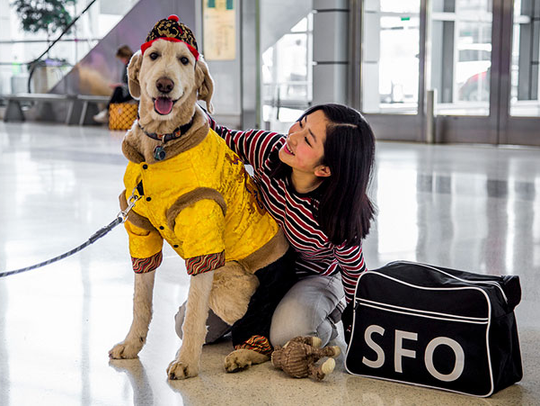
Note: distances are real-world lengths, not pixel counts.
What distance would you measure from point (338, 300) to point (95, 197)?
3.78 m

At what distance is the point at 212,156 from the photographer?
8.00ft

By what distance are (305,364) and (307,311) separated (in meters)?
0.22

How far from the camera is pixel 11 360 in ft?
8.72

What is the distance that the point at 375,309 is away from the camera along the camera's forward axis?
2.42 meters

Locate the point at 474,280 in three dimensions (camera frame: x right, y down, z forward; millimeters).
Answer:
(681, 257, 2510)

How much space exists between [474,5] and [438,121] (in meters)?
1.73

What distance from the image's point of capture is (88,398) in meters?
2.32

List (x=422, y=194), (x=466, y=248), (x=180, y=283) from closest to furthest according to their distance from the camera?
(x=180, y=283) → (x=466, y=248) → (x=422, y=194)

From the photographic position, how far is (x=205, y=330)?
2450 mm

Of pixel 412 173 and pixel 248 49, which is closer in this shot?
pixel 412 173

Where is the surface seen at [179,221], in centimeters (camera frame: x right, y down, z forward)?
(-28, 6, 235)

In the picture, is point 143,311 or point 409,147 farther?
point 409,147

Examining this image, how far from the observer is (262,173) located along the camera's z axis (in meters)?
2.73

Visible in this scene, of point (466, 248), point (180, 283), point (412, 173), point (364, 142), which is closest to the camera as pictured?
point (364, 142)

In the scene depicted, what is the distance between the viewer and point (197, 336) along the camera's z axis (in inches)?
95.1

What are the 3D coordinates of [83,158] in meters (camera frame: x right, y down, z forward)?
(-2.25, -0.53, 9.12)

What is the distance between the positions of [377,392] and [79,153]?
810cm

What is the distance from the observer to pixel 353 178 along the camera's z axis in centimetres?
249

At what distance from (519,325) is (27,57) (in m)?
20.4

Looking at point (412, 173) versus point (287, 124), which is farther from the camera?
point (287, 124)

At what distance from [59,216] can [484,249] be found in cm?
296

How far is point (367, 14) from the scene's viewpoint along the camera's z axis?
39.2 feet
